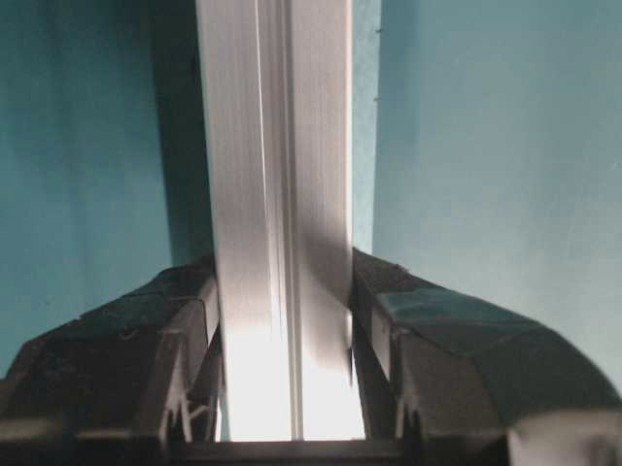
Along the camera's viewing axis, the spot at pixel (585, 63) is 7.0 in out.
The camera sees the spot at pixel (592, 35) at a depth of 6.9 in.
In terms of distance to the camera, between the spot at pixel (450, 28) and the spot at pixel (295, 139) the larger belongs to the spot at pixel (450, 28).
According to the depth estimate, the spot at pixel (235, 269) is 5.0 in from the camera.
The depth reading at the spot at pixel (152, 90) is 7.2 in.
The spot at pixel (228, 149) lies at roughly 4.8 in from the camera.
